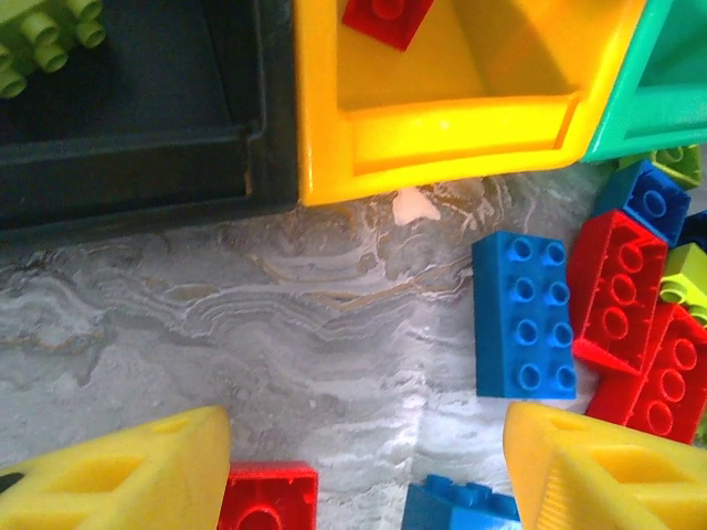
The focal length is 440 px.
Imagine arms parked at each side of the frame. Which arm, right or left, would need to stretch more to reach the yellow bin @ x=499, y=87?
Left.
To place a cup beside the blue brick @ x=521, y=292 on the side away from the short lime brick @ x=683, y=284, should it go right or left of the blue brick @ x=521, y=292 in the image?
Left.
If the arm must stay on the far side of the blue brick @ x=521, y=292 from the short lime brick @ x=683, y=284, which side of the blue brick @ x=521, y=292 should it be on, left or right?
Left.
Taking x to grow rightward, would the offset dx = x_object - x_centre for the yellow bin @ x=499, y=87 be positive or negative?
Positive.
